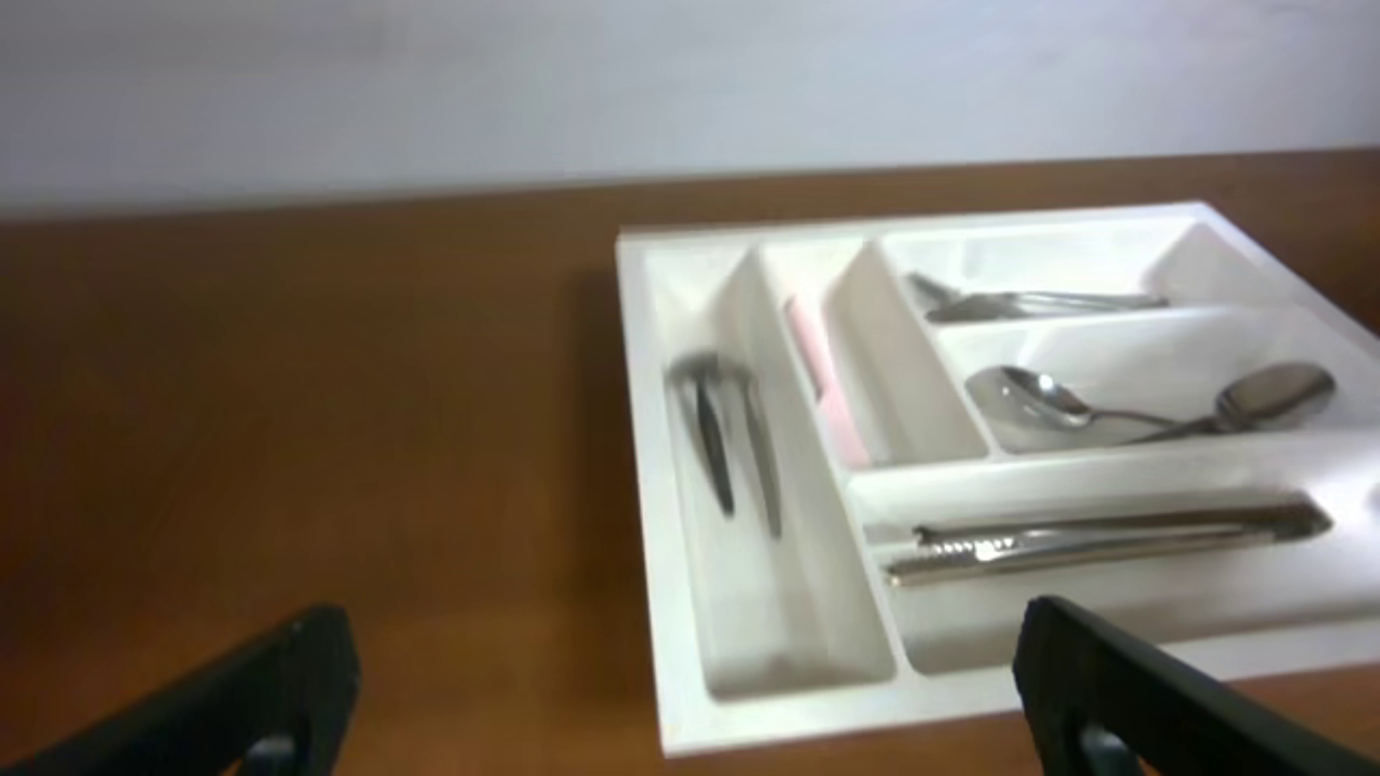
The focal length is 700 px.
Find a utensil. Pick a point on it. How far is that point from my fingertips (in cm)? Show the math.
Where the fingertips would meet: pixel (684, 637), depth ≈ 9.5 cm
Utensil: pixel (975, 550), depth ≈ 33.9 cm
Ahead = object depth - fingertip depth = 33.9 - 9.5 = 24.4 cm
Right of the fingertips ≈ 13.9 cm
Down from the fingertips ≈ 4.5 cm
Total distance = √(ahead² + right² + down²) = √(24.4² + 13.9² + 4.5²) = 28.4 cm
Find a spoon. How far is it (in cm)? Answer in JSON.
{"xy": [1046, 399], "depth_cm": 41.1}
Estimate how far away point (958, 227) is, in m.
0.488
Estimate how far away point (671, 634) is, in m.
0.267
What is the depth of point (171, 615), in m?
0.323
